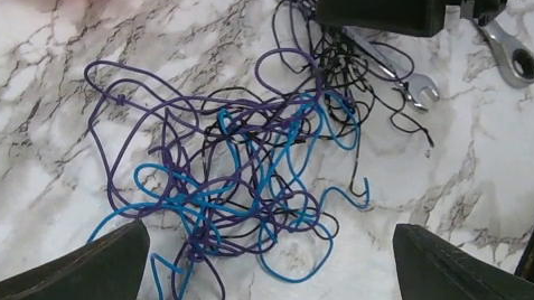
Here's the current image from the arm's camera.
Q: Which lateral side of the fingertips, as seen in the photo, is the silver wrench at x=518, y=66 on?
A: right
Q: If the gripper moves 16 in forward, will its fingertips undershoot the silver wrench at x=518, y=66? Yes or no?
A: no
